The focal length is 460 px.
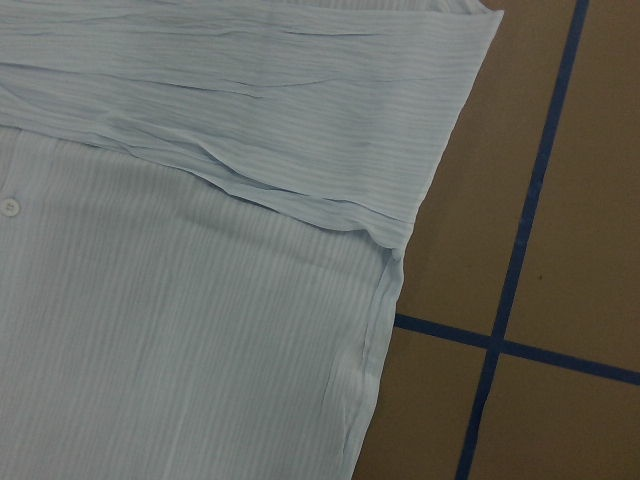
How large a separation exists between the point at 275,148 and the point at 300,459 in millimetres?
226

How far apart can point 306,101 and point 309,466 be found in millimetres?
265

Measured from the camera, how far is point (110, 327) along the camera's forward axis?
32.8cm

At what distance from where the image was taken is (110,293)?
12.90 inches

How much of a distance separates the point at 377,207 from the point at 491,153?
99 millimetres

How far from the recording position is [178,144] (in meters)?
0.329

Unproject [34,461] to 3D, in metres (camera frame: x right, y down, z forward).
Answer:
(-0.201, 0.157, 0.323)

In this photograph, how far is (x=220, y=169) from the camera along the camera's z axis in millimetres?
331

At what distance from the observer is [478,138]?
13.62 inches

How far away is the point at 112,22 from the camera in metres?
0.329

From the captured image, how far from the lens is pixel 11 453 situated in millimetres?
322

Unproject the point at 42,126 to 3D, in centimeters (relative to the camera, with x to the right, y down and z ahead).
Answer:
(-19.6, -7.9, 32.4)

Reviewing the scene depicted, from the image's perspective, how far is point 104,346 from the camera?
0.327m

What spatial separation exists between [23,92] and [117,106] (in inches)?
2.57

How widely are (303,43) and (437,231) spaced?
0.169 m

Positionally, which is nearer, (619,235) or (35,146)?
(35,146)

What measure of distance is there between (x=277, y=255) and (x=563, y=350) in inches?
8.90

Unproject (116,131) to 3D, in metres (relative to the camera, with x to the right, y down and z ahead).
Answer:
(-0.145, -0.076, 0.327)

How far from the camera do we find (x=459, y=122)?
34.5 cm

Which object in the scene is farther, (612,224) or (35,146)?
(612,224)
